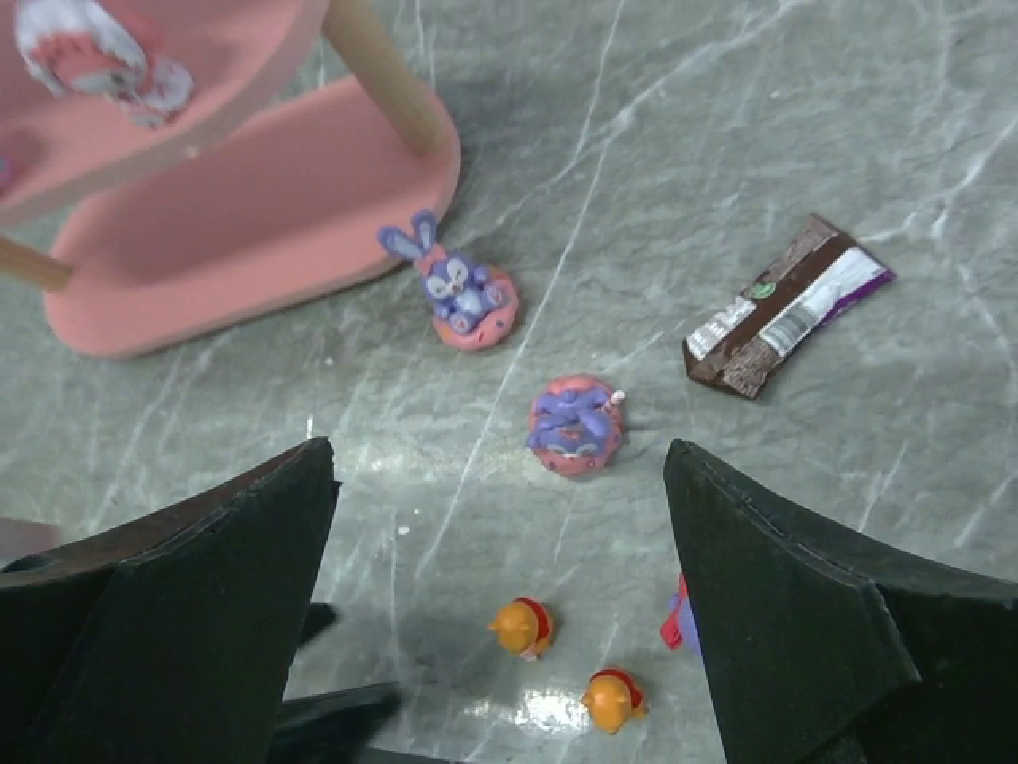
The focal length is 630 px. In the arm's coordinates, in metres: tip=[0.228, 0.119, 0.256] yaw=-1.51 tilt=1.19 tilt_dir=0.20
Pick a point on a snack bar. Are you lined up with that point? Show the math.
Snack bar: at (784, 307)
Where the gripper would land if lowered straight down: (651, 524)
Error right in the image ≈ 0.086 m
Error up in the image ≈ 0.119 m
Image right, in the arm's axes = (cos(yaw), sin(yaw)) = (cos(-1.51), sin(-1.51)) = (0.061, -0.998)
Image up, in the arm's axes = (-sin(yaw), cos(yaw)) = (0.998, 0.061)
Move = error right · image right + error up · image up = 0.086 · (0.061, -0.998) + 0.119 · (0.998, 0.061) = (0.124, -0.079) m
New position = tip + move = (0.228, 0.119) + (0.124, -0.079) = (0.352, 0.040) m
Distance to move = √(0.124² + (-0.079)²) = 0.147 m
Lined up (within 0.02 m)? 0.147 ≥ 0.02, so no
